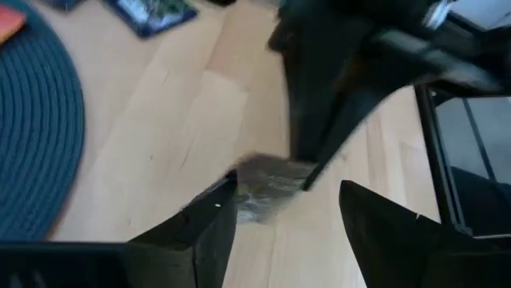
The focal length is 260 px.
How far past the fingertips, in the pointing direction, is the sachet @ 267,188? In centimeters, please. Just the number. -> 1.2
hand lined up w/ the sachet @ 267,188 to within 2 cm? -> yes
